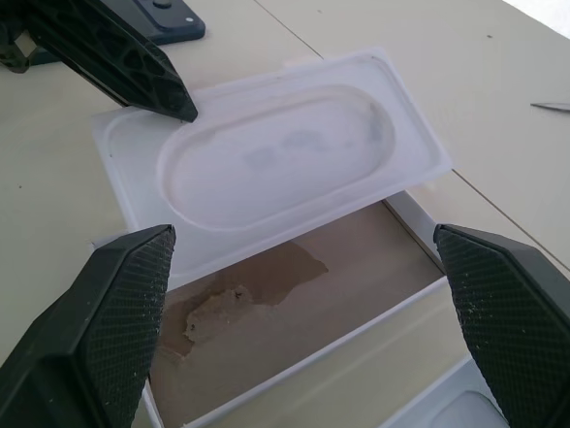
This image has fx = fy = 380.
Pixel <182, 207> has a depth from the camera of one hundred fifty-one millimetres.
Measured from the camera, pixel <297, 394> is one hundred seventy-six millimetres away.
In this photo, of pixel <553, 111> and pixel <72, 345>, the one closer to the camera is pixel <72, 345>.
